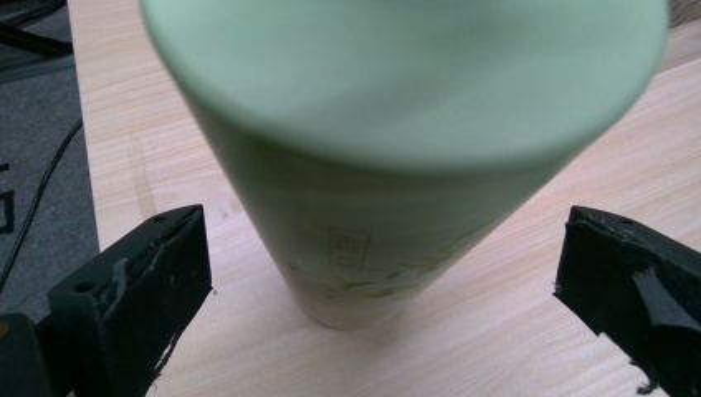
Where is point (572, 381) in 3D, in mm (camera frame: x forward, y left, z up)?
(194, -121, -100)

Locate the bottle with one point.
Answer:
[397, 166]

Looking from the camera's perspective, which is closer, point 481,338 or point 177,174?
point 481,338

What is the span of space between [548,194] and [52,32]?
1.51 metres

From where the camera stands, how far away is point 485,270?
21.9 cm

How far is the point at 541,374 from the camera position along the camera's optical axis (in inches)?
7.67

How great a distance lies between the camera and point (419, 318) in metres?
0.20

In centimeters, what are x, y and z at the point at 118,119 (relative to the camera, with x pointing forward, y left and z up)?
(25.7, 16.7, 5.7)

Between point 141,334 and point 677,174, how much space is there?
0.33m

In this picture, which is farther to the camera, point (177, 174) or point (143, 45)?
point (143, 45)

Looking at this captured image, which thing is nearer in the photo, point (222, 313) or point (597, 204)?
point (222, 313)

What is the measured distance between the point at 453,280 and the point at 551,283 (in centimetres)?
6.0

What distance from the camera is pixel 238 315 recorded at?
0.20 metres

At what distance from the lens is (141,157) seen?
0.24 metres

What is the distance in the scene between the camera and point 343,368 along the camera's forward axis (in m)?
0.19

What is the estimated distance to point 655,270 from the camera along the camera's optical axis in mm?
66

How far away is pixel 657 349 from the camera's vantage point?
65 mm

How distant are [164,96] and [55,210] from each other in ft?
2.83
